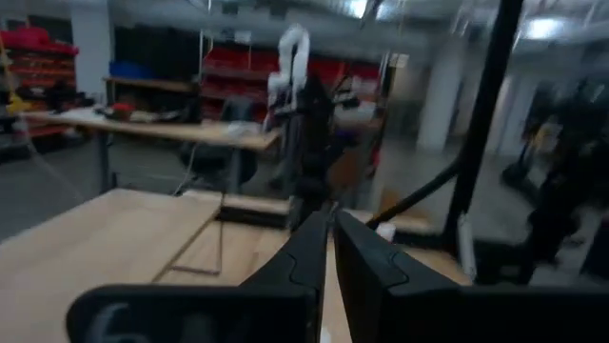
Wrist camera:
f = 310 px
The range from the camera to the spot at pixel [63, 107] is 2.39 meters.
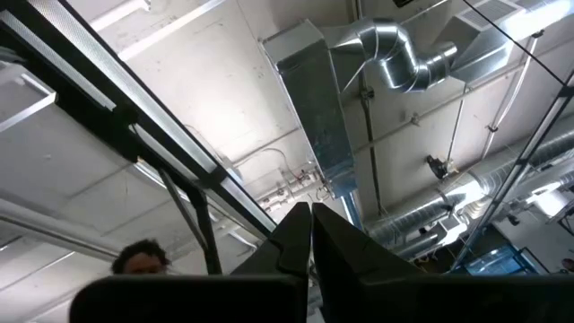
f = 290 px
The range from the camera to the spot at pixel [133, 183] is 1.89 meters.
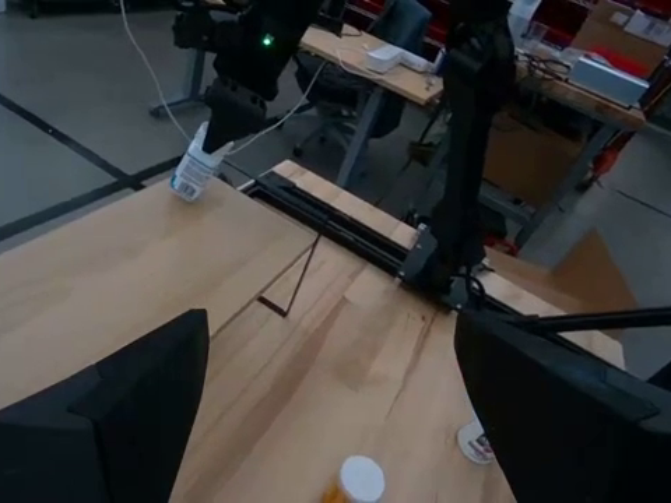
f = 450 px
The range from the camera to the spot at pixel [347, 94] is 2.75 meters.
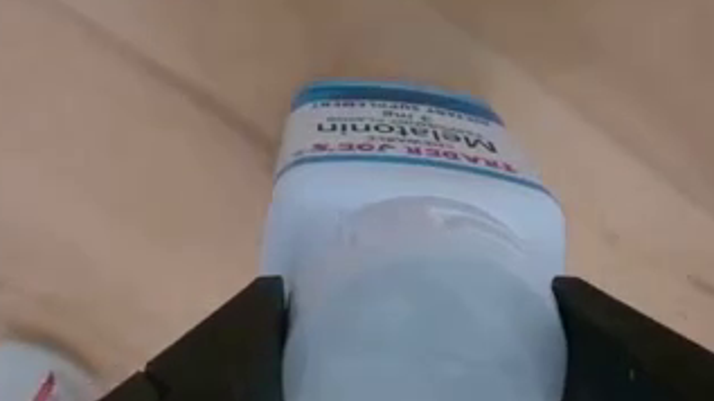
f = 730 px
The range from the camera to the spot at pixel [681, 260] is 0.19 meters.
